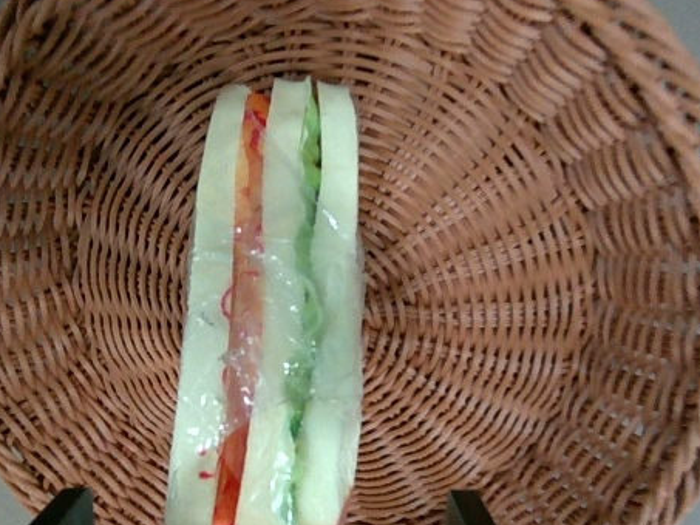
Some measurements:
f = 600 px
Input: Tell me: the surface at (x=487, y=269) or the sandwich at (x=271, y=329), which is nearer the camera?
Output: The sandwich at (x=271, y=329) sits closer.
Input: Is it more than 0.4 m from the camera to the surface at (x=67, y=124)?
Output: no
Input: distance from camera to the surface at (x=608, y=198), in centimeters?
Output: 21.3 cm, roughly.
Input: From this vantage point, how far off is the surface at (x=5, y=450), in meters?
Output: The depth is 0.237 m.
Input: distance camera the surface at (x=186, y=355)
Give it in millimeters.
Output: Its depth is about 156 mm.
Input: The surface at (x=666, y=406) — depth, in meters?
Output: Maybe 0.206 m.
